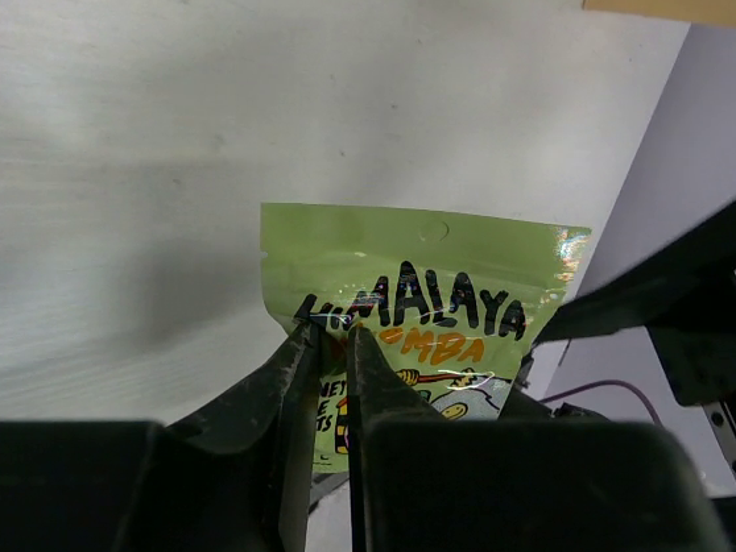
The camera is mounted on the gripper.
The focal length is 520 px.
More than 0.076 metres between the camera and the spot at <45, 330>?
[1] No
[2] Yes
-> 2
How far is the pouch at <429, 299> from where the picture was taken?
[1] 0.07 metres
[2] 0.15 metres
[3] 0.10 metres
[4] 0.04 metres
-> 2
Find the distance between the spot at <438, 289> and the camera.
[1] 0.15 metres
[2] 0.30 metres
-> 1
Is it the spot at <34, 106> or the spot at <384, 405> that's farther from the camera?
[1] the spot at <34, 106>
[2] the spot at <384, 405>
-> 1
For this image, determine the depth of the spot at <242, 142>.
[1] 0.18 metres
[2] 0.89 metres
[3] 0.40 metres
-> 1
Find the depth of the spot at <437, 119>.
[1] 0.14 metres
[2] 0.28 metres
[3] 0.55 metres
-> 2
